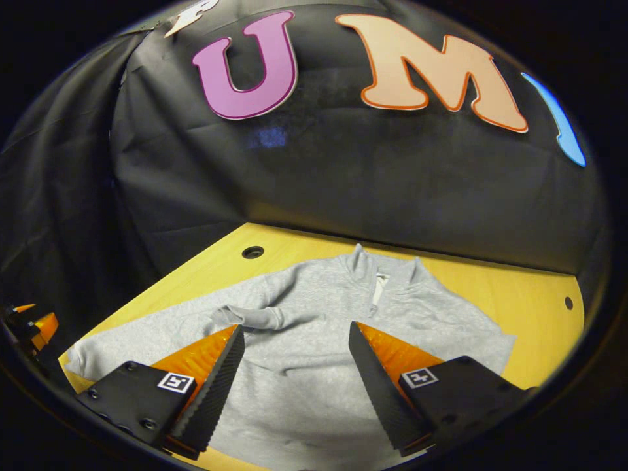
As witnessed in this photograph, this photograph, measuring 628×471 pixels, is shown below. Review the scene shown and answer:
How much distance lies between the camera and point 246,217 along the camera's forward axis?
595 mm

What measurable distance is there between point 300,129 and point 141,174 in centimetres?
52.6

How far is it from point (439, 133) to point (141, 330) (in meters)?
0.676

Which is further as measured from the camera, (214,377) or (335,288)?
(335,288)

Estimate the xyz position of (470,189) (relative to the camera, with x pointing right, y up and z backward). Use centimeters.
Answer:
(31.0, 10.4, -32.1)

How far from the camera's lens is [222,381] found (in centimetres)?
7.4

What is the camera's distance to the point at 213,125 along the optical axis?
0.407m

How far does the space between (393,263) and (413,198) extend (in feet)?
0.504

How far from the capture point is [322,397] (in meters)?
0.169

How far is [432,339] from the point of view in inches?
8.83

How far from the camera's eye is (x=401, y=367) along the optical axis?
7.9 cm

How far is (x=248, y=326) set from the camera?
0.237 meters

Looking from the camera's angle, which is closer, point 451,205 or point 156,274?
point 451,205

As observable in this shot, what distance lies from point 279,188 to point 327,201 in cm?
12.2

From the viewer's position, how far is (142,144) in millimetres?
411

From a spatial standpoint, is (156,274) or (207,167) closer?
(207,167)

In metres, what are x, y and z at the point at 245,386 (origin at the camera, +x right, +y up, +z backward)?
(-0.079, -0.211, -0.184)

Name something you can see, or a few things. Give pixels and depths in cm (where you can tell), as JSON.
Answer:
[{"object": "light grey zip-neck sweatshirt", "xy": [322, 314], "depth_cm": 30.5}, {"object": "yellow wooden table", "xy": [531, 307]}]
